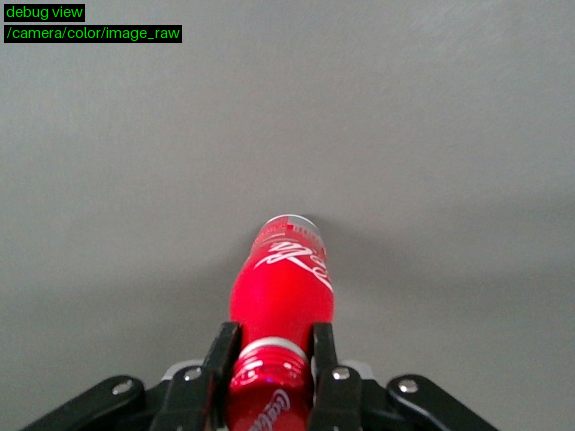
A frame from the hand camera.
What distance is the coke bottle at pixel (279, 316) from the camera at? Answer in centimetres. About 14.9 cm from the camera.
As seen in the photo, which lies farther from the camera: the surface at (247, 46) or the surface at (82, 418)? Probably the surface at (247, 46).
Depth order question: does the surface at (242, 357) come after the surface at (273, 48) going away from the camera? no
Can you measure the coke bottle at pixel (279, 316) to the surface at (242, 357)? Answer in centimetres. Roughly 2.6 cm.
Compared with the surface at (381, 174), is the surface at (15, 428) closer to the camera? no
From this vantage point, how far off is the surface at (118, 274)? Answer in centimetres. 32.2 cm from the camera.
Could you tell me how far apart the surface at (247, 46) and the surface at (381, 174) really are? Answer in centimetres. approx 14.1 cm
